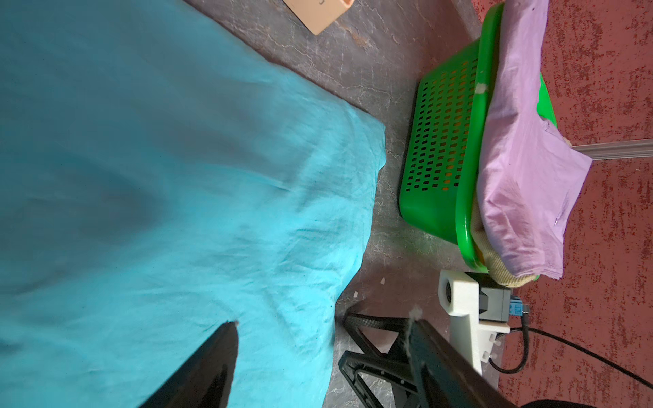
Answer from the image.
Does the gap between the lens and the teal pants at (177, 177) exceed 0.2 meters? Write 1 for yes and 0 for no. 0
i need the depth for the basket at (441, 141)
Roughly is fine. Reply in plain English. The distance from the camera to the basket at (441, 141) comes out to 0.25 meters.
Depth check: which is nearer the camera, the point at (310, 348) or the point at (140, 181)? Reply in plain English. Comparing how far the point at (310, 348) and the point at (140, 181) are from the camera, the nearer is the point at (140, 181).
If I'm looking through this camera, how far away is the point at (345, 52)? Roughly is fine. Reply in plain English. The distance between the lens and the point at (345, 52) is 0.23 meters.
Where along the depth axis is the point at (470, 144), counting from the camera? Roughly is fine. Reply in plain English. The distance from the camera to the point at (470, 144) comes out to 0.21 meters.
